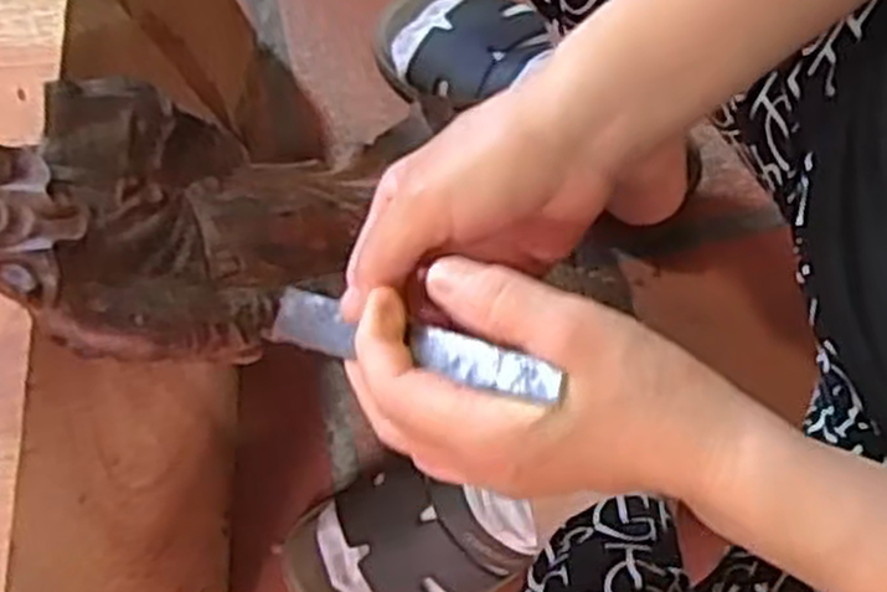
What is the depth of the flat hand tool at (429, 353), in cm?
35.9
